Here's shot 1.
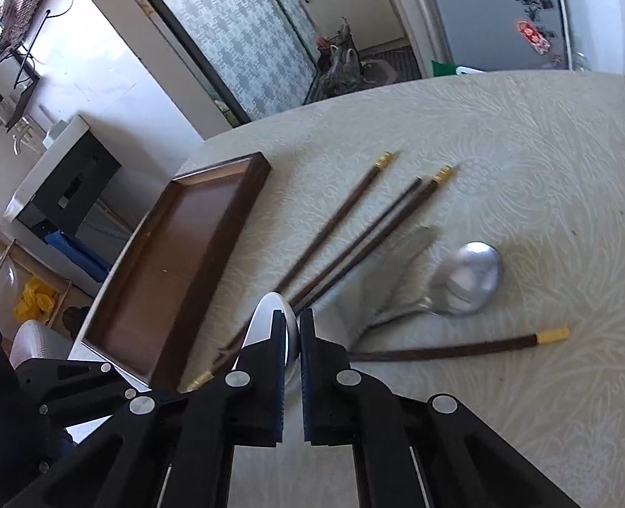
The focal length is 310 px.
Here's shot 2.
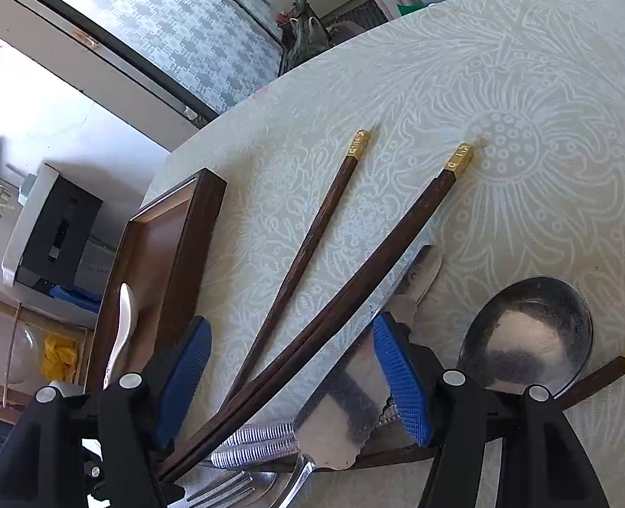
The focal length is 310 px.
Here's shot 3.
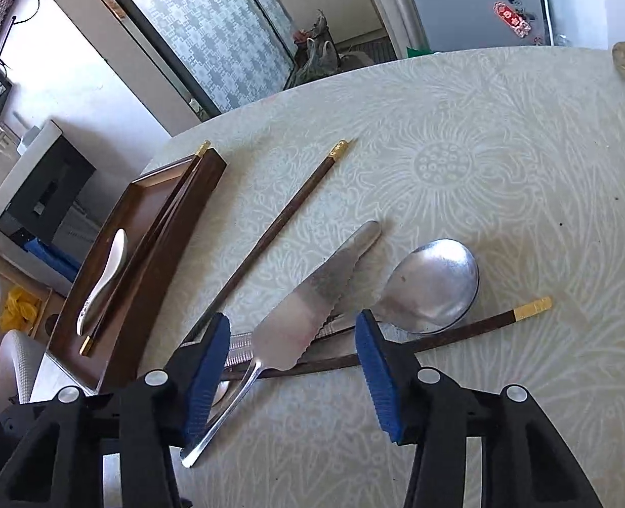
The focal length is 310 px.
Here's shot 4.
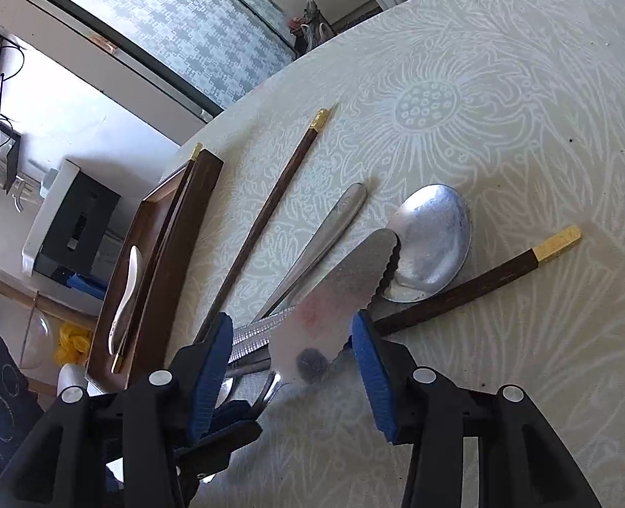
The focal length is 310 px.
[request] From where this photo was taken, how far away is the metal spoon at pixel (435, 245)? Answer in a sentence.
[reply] In camera coordinates, the metal spoon at pixel (435, 245) has a depth of 114 mm.
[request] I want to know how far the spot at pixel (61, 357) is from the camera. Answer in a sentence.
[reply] The spot at pixel (61, 357) lies at roughly 991 mm from the camera.
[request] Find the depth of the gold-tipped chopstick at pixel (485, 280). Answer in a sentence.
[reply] The gold-tipped chopstick at pixel (485, 280) sits 108 mm from the camera.
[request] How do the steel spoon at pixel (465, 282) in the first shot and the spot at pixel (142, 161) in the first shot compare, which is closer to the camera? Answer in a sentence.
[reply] Comparing the steel spoon at pixel (465, 282) in the first shot with the spot at pixel (142, 161) in the first shot, the nearer to the camera is the steel spoon at pixel (465, 282) in the first shot.
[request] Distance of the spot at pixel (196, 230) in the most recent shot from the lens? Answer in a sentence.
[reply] Relative to the camera, the spot at pixel (196, 230) in the most recent shot sits at a depth of 292 mm.
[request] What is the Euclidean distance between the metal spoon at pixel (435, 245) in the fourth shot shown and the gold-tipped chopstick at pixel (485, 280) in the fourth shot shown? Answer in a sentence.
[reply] The actual distance between the metal spoon at pixel (435, 245) in the fourth shot shown and the gold-tipped chopstick at pixel (485, 280) in the fourth shot shown is close to 25 mm.
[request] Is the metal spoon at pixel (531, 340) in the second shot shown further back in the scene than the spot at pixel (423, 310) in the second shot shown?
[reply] no
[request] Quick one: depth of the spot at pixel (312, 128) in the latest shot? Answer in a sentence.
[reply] The distance between the lens and the spot at pixel (312, 128) in the latest shot is 229 mm.
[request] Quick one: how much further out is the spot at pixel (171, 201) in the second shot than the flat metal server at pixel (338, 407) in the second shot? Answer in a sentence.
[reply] The camera's distance to the spot at pixel (171, 201) in the second shot is greater than its distance to the flat metal server at pixel (338, 407) in the second shot by 184 mm.
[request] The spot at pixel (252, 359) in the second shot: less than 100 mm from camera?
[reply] no
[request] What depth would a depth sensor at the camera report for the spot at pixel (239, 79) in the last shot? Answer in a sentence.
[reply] The distance between the lens and the spot at pixel (239, 79) in the last shot is 1083 mm.
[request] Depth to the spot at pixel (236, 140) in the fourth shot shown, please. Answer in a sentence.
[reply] The camera depth at the spot at pixel (236, 140) in the fourth shot shown is 339 mm.
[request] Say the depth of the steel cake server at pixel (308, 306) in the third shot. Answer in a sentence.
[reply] Measured from the camera, the steel cake server at pixel (308, 306) in the third shot is 175 mm away.
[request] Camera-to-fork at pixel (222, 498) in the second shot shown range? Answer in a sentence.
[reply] The estimated depth of the fork at pixel (222, 498) in the second shot shown from the camera is 145 mm.
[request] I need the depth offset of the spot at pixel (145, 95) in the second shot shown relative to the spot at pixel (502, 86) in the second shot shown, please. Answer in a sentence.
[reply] Behind the spot at pixel (502, 86) in the second shot shown, at a greater camera distance, sits the spot at pixel (145, 95) in the second shot shown, by 497 mm.
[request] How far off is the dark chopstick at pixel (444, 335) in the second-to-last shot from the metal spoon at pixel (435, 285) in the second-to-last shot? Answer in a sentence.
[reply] Measured in 3D, the distance from the metal spoon at pixel (435, 285) in the second-to-last shot to the dark chopstick at pixel (444, 335) in the second-to-last shot is 26 mm.
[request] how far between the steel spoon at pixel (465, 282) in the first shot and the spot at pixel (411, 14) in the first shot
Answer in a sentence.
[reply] A string stretched from the steel spoon at pixel (465, 282) in the first shot to the spot at pixel (411, 14) in the first shot would measure 1166 mm.
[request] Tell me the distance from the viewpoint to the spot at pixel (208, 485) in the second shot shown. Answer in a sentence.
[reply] The picture puts the spot at pixel (208, 485) in the second shot shown at a depth of 153 mm.
